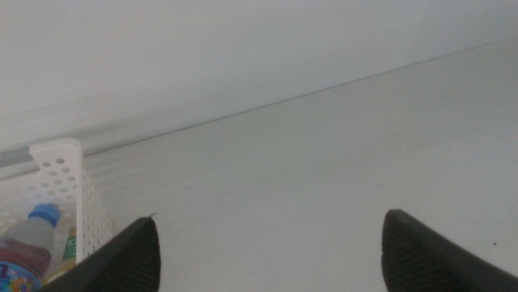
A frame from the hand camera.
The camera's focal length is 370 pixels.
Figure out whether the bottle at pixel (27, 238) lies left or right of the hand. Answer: left
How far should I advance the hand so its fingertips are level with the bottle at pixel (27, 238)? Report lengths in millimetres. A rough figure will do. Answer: approx. 240 mm
